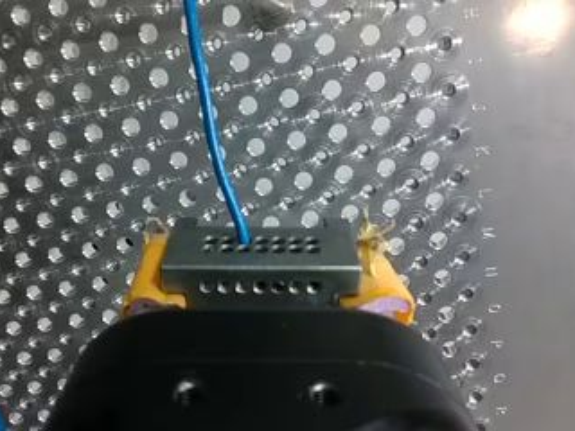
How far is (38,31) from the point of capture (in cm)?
25.6

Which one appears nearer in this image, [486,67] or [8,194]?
[486,67]

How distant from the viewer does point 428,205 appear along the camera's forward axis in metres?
0.27

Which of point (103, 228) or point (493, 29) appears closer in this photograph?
point (493, 29)

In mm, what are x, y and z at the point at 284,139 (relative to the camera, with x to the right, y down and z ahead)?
(-1, -37, 261)

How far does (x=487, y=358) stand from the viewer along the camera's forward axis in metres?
0.28

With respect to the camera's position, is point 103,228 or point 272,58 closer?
point 272,58

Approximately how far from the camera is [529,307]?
27.5 cm

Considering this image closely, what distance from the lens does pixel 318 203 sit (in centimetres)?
26.8

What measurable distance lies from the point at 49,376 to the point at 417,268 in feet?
0.72

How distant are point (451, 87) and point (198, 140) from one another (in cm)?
12.1

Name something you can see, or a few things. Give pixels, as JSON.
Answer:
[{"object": "connector", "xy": [257, 263]}, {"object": "blue cable", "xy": [216, 142]}]

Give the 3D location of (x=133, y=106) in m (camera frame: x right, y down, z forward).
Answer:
(-0.076, -0.054, 0.262)

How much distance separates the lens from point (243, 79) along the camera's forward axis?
0.833 feet

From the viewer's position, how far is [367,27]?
0.24 meters

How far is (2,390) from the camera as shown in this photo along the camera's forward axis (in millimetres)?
320

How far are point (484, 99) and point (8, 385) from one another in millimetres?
307

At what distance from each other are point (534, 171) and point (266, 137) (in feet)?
0.41
